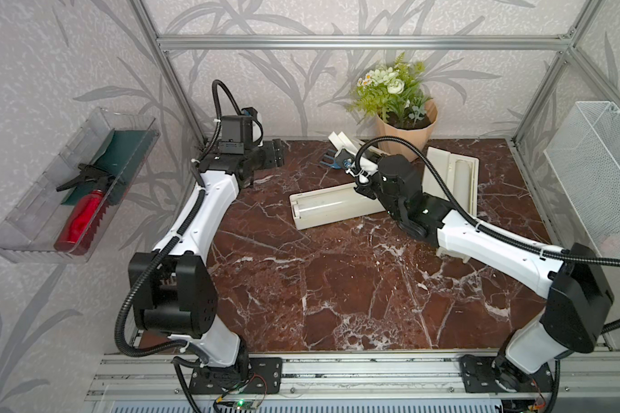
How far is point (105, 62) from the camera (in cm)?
79.2
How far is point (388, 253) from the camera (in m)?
0.947
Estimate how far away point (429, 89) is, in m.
1.120
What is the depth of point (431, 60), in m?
1.033
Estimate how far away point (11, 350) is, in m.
0.573
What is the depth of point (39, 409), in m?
0.623
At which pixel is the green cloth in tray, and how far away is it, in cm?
(123, 150), 77.8 cm
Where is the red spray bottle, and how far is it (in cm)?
(77, 231), 57.5 cm
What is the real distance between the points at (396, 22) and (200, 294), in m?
0.832
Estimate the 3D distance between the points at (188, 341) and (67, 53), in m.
0.625
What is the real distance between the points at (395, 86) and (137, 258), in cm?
73.6
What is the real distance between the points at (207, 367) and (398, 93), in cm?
77.9
